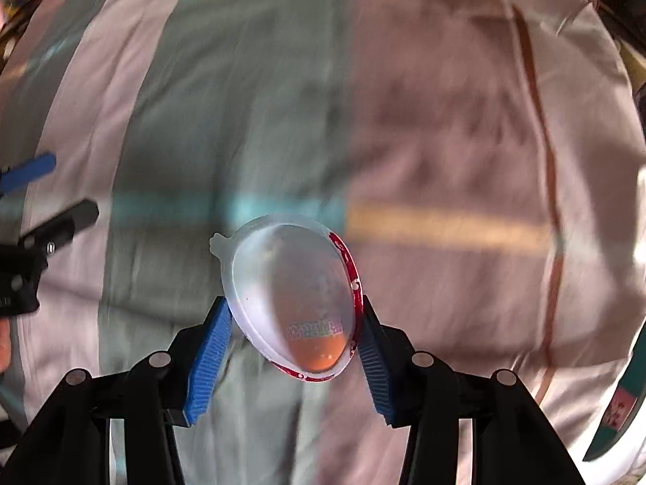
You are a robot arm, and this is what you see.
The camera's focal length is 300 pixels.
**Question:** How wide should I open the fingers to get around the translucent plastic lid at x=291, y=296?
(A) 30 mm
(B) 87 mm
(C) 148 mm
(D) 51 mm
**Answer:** D

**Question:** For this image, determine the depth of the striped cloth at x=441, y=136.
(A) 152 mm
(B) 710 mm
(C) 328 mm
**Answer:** A

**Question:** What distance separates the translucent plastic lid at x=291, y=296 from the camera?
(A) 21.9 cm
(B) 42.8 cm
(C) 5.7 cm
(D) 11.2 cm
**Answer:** D

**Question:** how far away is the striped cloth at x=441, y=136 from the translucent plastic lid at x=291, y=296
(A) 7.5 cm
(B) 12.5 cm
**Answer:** B

